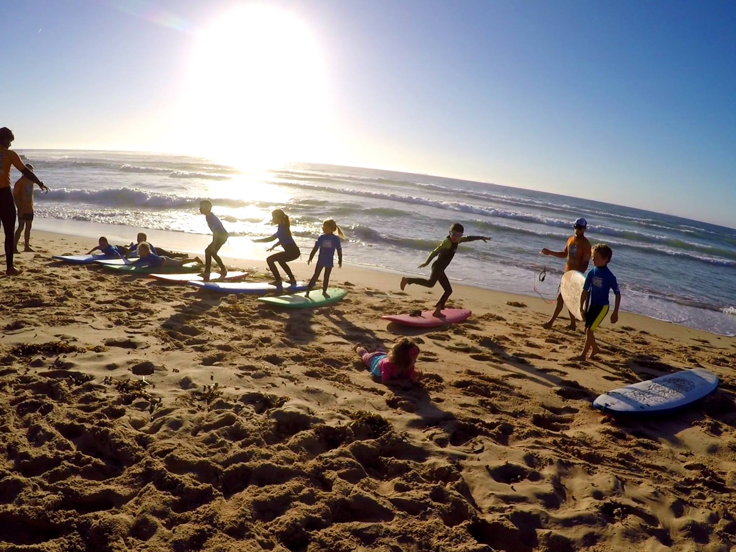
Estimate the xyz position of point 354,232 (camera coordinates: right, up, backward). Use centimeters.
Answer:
(-53, 171, -1822)

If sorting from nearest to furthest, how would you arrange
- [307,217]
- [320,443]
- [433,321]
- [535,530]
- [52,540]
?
1. [52,540]
2. [535,530]
3. [320,443]
4. [433,321]
5. [307,217]

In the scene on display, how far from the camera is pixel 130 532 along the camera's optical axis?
2.69 metres

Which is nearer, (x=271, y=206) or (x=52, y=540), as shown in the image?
(x=52, y=540)

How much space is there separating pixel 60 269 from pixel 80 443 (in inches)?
249

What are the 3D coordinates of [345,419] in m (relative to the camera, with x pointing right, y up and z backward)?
(-0.20, -1.27, -4.11)

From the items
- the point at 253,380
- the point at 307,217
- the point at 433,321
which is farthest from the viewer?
the point at 307,217

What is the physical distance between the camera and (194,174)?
35.5 metres

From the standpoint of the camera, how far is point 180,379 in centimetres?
457

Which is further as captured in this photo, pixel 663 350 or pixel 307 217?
pixel 307 217

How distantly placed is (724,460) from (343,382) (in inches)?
144

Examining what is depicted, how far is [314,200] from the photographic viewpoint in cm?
2673

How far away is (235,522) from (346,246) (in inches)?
522

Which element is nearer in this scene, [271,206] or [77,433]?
[77,433]

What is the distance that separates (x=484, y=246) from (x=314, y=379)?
1384 centimetres

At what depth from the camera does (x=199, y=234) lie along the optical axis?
15342mm

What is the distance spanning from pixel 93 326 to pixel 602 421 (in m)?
5.94

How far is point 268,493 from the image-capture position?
122 inches

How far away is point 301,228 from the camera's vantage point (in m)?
18.8

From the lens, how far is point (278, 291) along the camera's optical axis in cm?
847

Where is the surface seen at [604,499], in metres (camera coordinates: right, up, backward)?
(1.76, -1.67, -3.46)

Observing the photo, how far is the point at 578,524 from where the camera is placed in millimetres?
3159

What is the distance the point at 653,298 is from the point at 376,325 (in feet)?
32.2
